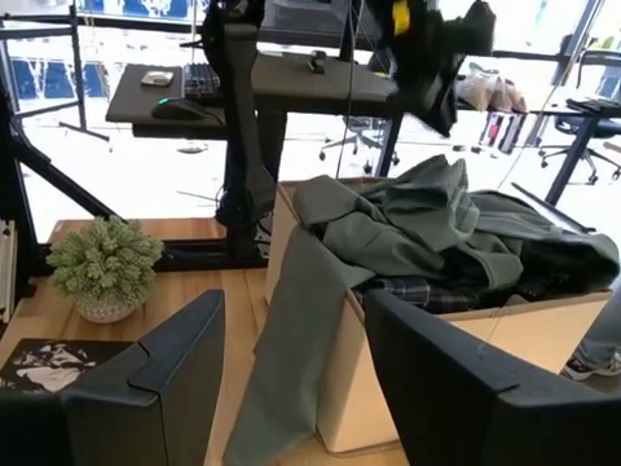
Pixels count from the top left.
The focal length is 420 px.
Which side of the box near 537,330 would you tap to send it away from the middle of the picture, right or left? Left
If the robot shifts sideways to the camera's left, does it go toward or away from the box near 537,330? Away from
